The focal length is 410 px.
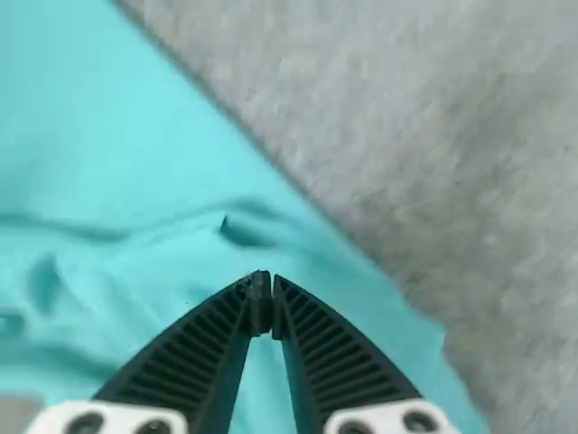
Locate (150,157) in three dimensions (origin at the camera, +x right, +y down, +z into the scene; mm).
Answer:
(-58, -23, 160)

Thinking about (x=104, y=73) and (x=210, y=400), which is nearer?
(x=210, y=400)

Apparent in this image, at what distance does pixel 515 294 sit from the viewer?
195 millimetres

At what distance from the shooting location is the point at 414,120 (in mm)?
176

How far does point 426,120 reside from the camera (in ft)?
0.58

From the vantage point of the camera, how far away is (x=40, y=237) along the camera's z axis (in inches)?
6.18

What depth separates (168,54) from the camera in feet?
0.51

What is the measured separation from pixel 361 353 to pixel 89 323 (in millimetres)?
120

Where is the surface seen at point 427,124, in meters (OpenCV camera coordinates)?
(0.056, -0.040, 0.177)

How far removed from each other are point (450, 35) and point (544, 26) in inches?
1.81

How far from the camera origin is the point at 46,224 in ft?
0.51

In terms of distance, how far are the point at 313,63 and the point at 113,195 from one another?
95mm

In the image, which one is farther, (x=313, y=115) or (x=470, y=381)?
(x=470, y=381)

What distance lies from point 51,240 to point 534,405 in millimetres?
236

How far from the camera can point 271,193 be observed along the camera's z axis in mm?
169

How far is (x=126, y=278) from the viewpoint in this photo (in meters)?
0.16

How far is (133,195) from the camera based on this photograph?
0.16 metres

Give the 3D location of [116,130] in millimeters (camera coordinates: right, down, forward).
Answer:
(-70, -33, 156)

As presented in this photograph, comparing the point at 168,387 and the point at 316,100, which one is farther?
the point at 316,100

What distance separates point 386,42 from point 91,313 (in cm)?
16.3

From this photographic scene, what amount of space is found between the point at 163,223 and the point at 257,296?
0.06 metres

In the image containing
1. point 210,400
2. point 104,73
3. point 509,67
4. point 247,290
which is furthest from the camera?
point 509,67

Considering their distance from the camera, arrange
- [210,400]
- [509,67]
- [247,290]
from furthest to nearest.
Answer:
1. [509,67]
2. [247,290]
3. [210,400]
